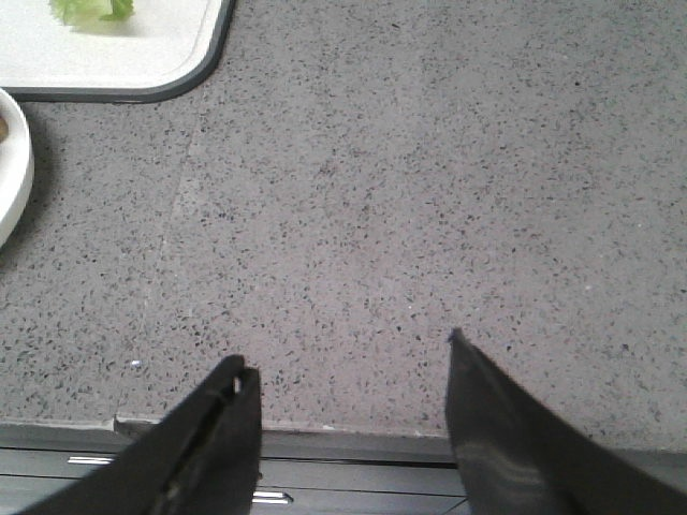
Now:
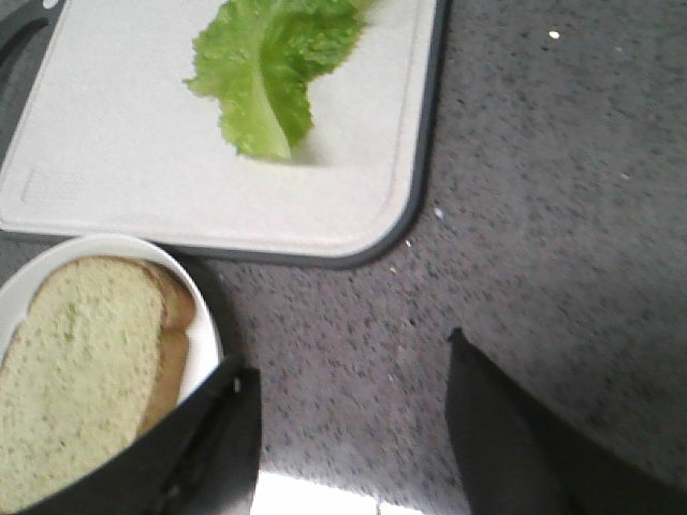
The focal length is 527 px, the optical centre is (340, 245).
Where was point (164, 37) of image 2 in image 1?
out of view
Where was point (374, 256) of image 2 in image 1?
[176, 92]
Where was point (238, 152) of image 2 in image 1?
[64, 28]
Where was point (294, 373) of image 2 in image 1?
[99, 169]
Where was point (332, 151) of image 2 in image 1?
[148, 28]
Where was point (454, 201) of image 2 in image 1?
[241, 62]
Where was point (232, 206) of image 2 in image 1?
[54, 61]
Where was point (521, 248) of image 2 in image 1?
[285, 87]
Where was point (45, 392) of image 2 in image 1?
out of view
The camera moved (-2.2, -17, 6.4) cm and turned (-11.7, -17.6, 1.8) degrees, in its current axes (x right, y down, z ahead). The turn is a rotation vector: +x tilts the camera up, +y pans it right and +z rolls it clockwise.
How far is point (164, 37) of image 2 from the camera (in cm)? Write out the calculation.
In image 1: out of view, so can't triangulate
Depth by eye ~ 37.3 cm
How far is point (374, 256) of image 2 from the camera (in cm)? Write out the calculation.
In image 1: (176, 92)
Lens distortion: small
With the camera's turn undone = (176, 92) rotated by (11.7, 17.6, -1.8) degrees = (331, -20)
Disparity in y = -20 - 256 = -276 px
Pixels from centre = -20 - 245 = -265 px
Depth = (focal length * move down - pixels from centre * move ahead) / disparity = (527 * (-17) - (-265) * 6.4) / (-276) = (-8959 - (-1696)) / (-276) = -7263 / (-276) = 26.3 cm
